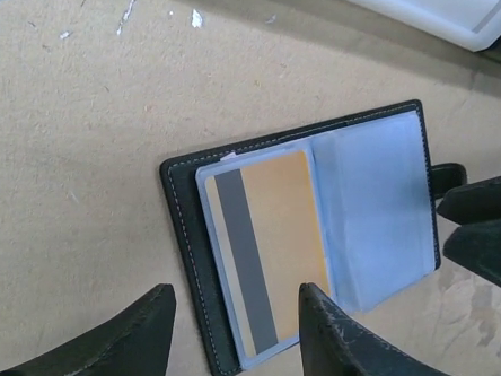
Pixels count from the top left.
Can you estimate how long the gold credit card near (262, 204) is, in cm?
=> Estimated 8.6 cm.
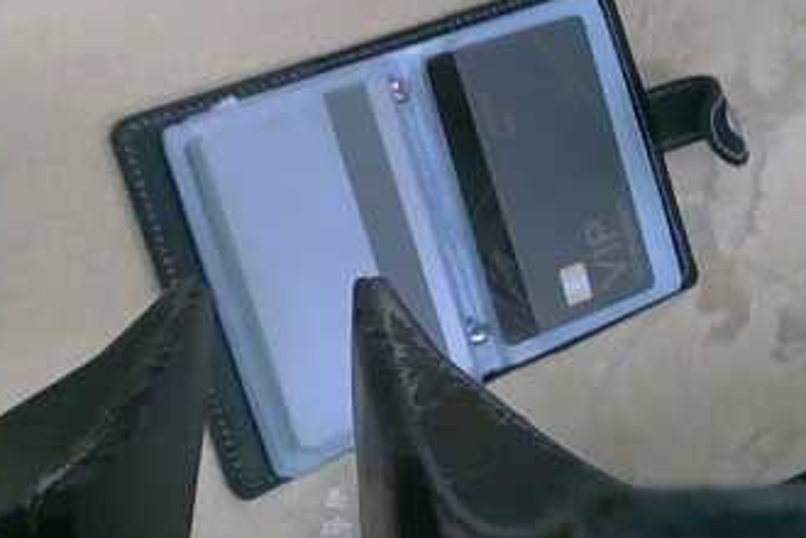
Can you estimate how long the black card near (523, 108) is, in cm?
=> Estimated 8.3 cm.
